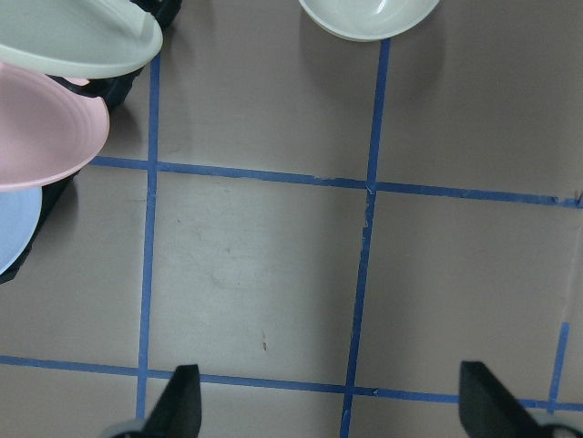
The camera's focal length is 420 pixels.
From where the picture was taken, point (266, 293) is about 0.48 m away.
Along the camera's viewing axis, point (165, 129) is 0.46 m out.
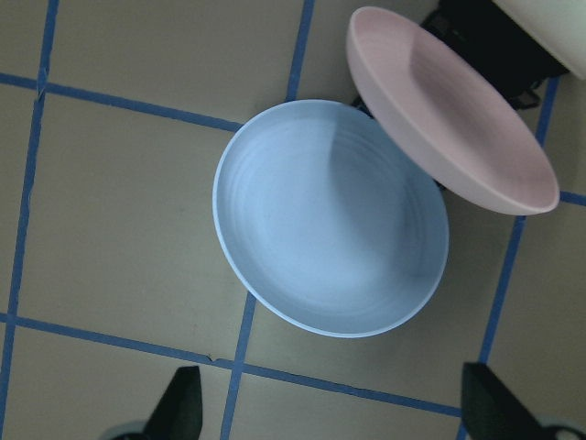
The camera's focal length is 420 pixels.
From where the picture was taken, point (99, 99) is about 0.41 m away.
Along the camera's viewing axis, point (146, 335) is 0.44 m out.
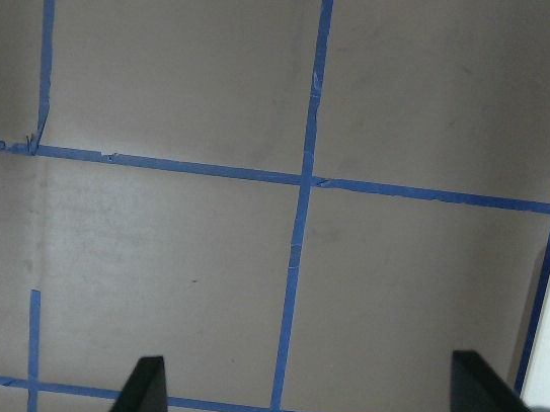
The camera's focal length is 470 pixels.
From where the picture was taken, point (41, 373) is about 0.48 m away.
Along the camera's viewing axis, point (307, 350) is 0.47 m out.
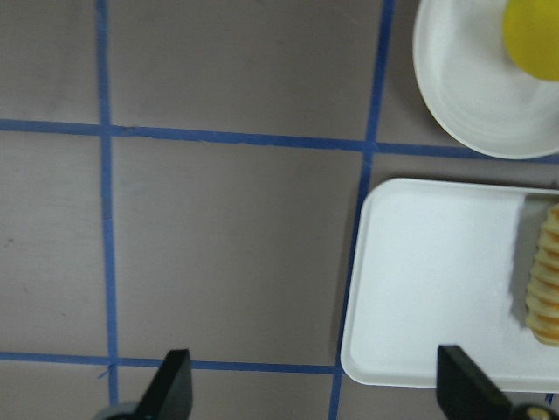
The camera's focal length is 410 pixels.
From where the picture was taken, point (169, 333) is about 0.42 m away.
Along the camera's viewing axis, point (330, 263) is 0.40 m out.
